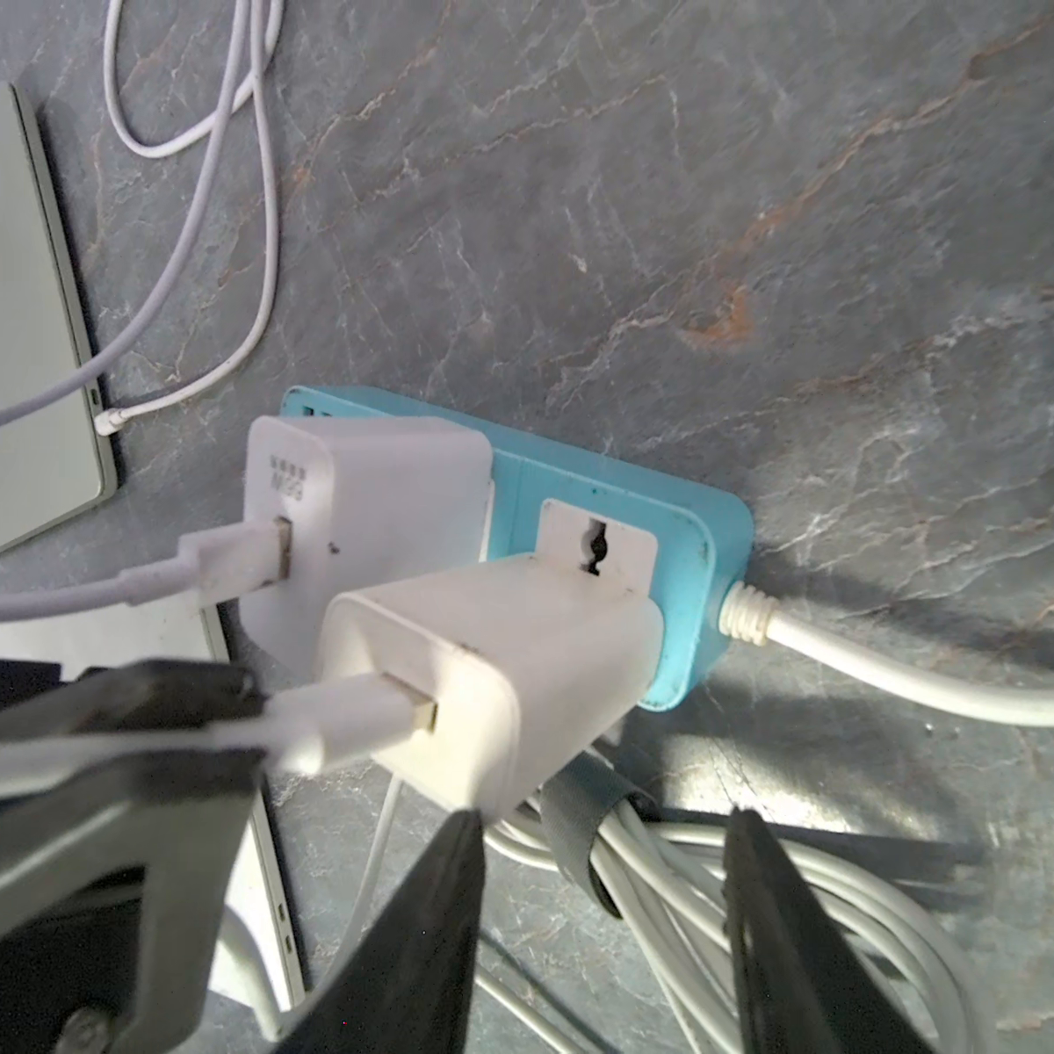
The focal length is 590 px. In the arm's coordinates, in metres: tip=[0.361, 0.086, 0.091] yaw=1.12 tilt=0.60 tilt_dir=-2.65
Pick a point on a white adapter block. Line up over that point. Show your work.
White adapter block: pixel (519, 638)
Going straight down, the gripper lands at: (738, 676)
Gap right in the picture ~ -0.018 m
Gap up in the picture ~ 0.029 m
Picture right, in the arm's axes = (cos(yaw), sin(yaw)) = (cos(1.12), sin(1.12)) = (0.436, 0.900)
Picture up, in the arm's axes = (-sin(yaw), cos(yaw)) = (-0.900, 0.436)
Move = gap right * picture right + gap up * picture up = -0.018 * (0.436, 0.900) + 0.029 * (-0.900, 0.436) = (-0.034, -0.004) m
Goal = tip + move = (0.361, 0.086) + (-0.034, -0.004) = (0.327, 0.082) m
Length of the move = sqrt((-0.034)**2 + (-0.004)**2) = 0.034 m
Lined up already (within 0.02 m)? 0.034 >= 0.02, so no
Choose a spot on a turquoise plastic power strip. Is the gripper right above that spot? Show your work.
Turquoise plastic power strip: pixel (695, 517)
Going straight down, the gripper lands at: (738, 676)
Gap right in the picture ~ -0.002 m
Gap up in the picture ~ 0.045 m
Picture right, in the arm's axes = (cos(yaw), sin(yaw)) = (cos(1.12), sin(1.12)) = (0.436, 0.900)
Picture up, in the arm's axes = (-sin(yaw), cos(yaw)) = (-0.900, 0.436)
Move = gap right * picture right + gap up * picture up = -0.002 * (0.436, 0.900) + 0.045 * (-0.900, 0.436) = (-0.041, 0.018) m
Goal = tip + move = (0.361, 0.086) + (-0.041, 0.018) = (0.320, 0.104) m
Length of the move = sqrt((-0.041)**2 + 0.018**2) = 0.045 m
Lined up (within 0.02 m)? 0.045 >= 0.02, so no
